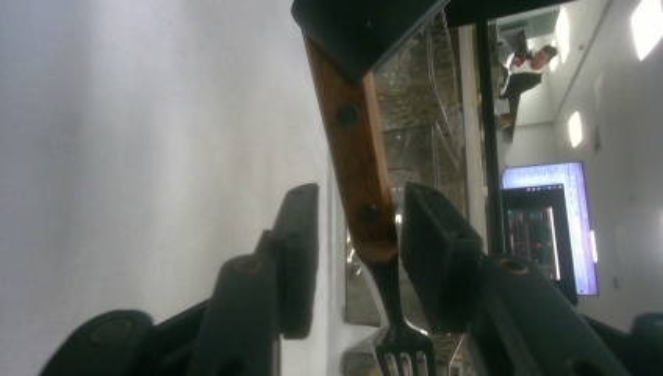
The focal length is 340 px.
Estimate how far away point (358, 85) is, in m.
0.08
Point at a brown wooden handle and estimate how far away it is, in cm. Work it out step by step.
Location: (346, 97)
Opposite edges: (342, 78), (383, 260)
Apparent size = √((383 − 342)² + (260 − 78)²) = 187 px
Actual size ≈ 4.8 cm
Depth = focal length × actual size ÷ apparent size = 340 × 4.8 ÷ 187 = 8.7 cm
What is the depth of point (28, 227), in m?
0.09
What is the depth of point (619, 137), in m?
2.53
